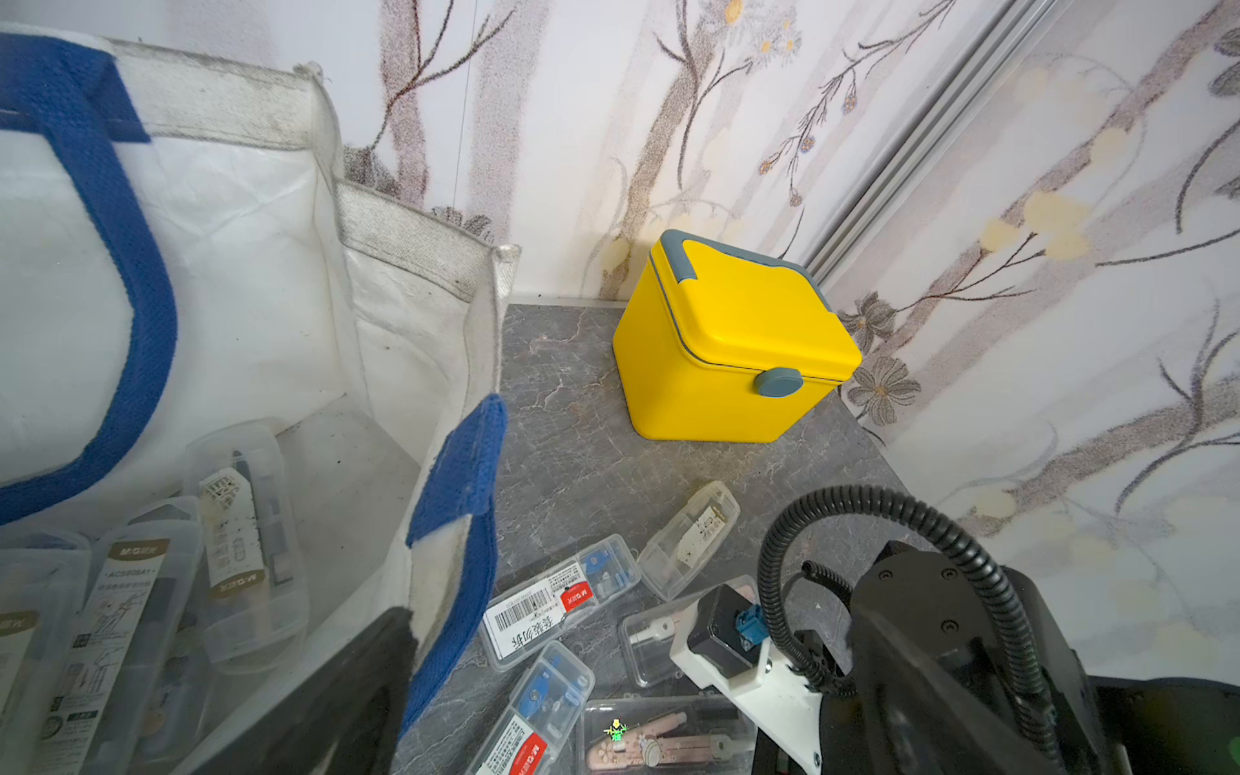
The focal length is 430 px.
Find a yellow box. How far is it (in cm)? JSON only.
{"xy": [733, 345], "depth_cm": 36.2}
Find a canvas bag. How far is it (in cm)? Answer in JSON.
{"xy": [221, 289], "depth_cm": 22.3}
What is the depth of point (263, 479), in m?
0.263
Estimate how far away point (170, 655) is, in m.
0.206
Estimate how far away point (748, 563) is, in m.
0.415
